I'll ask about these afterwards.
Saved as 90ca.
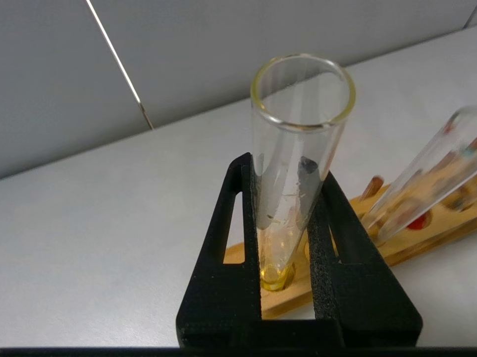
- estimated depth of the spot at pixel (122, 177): 0.335m
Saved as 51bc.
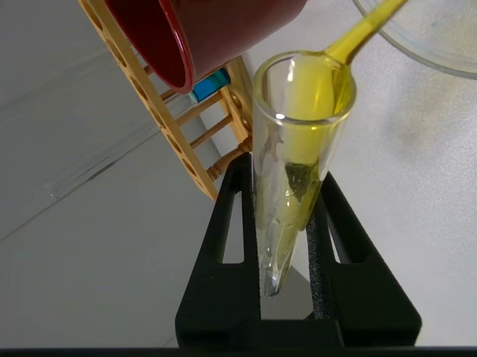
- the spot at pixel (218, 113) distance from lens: 0.444m
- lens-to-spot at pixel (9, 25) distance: 0.381m
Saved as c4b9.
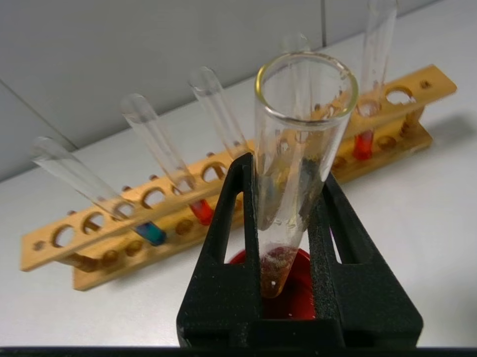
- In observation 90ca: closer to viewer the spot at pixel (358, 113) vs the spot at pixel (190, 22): The spot at pixel (190, 22)
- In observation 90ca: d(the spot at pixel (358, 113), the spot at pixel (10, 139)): 0.359m
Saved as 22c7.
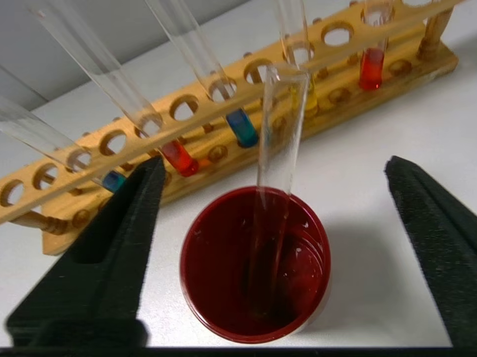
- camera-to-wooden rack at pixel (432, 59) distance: 0.274m
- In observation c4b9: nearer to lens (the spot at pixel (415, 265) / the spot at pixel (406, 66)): The spot at pixel (415, 265)
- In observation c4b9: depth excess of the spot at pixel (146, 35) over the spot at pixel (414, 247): 0.109m
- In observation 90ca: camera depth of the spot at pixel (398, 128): 0.331m
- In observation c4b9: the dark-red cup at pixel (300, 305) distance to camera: 0.275m
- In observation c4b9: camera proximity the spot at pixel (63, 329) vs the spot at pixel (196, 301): The spot at pixel (196, 301)
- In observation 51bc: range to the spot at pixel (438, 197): 0.187m
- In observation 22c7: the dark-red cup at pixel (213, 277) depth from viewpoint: 0.201m
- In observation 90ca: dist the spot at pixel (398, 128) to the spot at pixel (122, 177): 0.294m
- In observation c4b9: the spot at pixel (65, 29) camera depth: 0.377m
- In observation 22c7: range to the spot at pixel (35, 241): 0.342m
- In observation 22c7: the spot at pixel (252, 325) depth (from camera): 0.193m
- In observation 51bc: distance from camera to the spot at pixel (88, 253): 0.547m
